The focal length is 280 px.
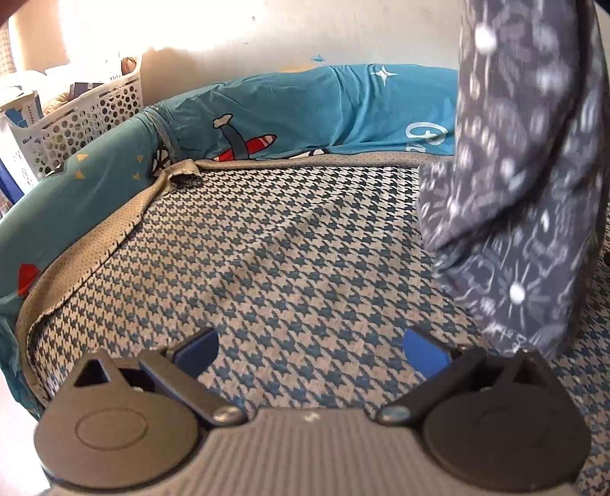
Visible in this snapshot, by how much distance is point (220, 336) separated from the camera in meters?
0.270

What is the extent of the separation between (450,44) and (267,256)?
543 millimetres

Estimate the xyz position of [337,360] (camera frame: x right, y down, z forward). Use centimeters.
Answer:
(2.3, 8.5, 24.1)

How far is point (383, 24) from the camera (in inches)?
15.75

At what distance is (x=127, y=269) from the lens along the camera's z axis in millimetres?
353

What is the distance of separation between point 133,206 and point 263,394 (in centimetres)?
43.5

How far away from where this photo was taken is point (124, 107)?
0.499m

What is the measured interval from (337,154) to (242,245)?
0.831 ft

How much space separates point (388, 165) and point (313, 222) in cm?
20.1

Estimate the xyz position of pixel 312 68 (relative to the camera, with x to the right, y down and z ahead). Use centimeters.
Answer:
(0.3, -38.0, 46.0)

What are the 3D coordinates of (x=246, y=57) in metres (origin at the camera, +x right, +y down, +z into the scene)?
(-0.145, -0.465, 0.504)

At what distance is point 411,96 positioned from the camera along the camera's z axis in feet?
1.387

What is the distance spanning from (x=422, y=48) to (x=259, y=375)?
619 mm

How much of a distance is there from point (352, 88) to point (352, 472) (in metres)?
0.542

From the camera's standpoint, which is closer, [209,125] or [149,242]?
[149,242]

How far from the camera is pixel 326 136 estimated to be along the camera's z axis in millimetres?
503

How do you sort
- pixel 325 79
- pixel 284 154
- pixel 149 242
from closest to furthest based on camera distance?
pixel 149 242, pixel 325 79, pixel 284 154

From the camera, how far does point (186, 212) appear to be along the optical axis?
435mm

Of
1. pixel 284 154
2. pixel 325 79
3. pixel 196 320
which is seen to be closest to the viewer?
pixel 196 320

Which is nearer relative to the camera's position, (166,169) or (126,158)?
(126,158)

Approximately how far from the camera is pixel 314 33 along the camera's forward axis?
0.446 metres

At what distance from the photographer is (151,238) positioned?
15.68 inches

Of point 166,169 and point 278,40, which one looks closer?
point 278,40
